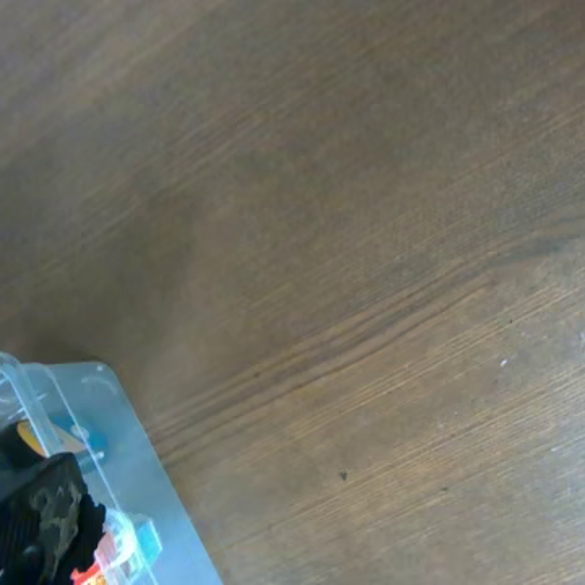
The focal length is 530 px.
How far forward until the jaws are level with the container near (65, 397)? 0.193 m
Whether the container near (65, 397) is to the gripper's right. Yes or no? no
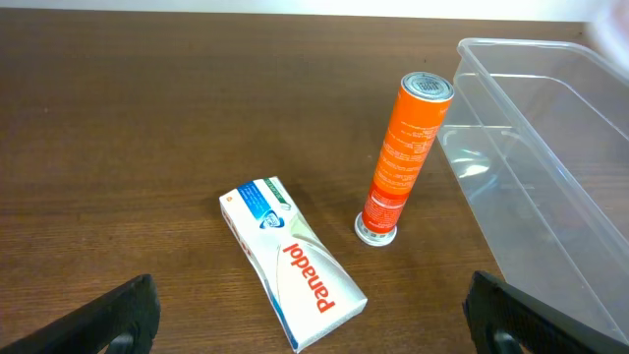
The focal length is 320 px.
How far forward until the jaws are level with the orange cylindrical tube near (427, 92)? 0.092 m
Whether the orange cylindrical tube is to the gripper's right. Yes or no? yes
